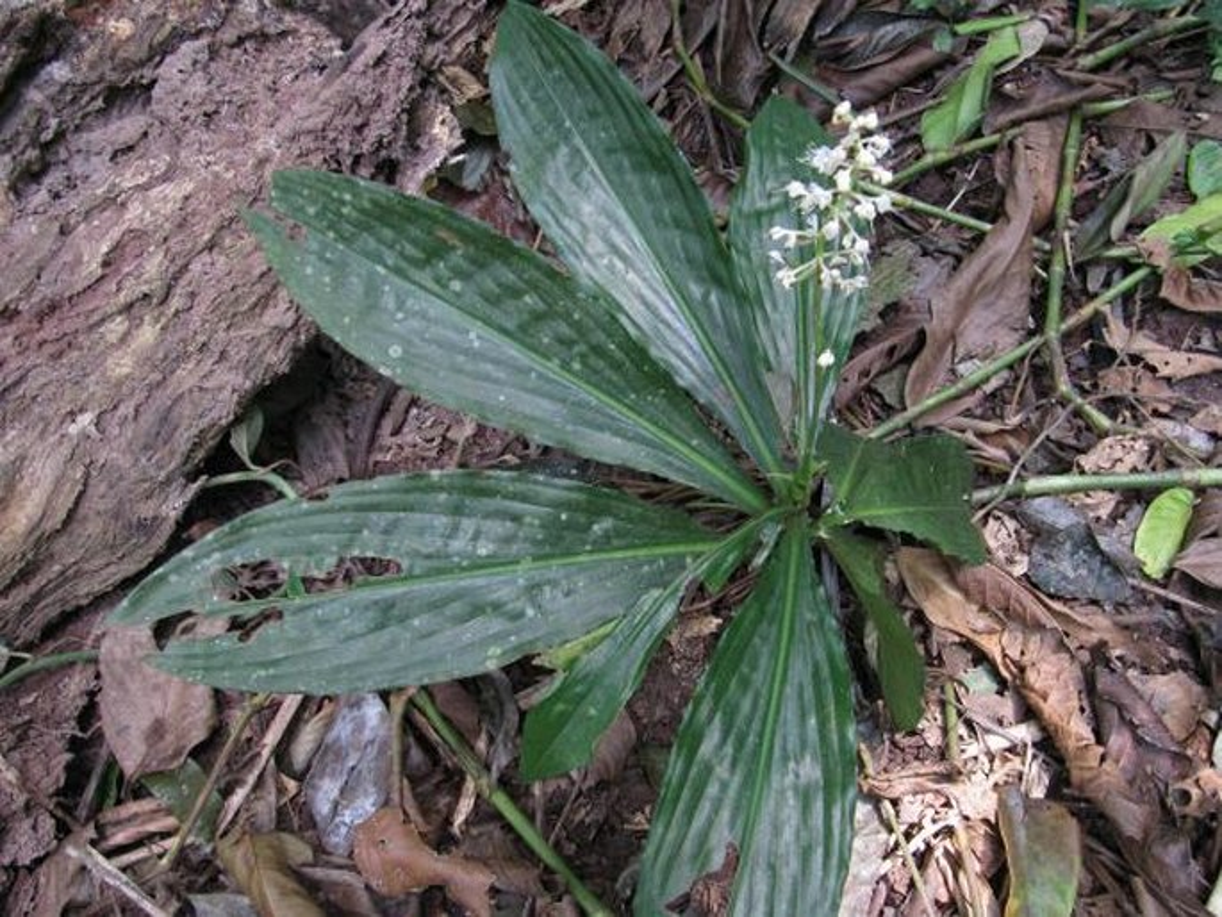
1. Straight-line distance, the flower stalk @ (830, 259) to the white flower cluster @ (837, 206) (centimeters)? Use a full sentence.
A string stretched from the flower stalk @ (830, 259) to the white flower cluster @ (837, 206) would measure 3.9 cm.
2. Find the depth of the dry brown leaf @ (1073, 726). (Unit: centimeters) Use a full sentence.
Seen from the camera, the dry brown leaf @ (1073, 726) lies at a depth of 64.6 cm.
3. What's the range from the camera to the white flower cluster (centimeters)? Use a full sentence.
The white flower cluster has a depth from the camera of 55.8 cm.
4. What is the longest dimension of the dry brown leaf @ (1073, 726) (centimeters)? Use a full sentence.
Judging from the image, the dry brown leaf @ (1073, 726) is about 18.2 cm long.
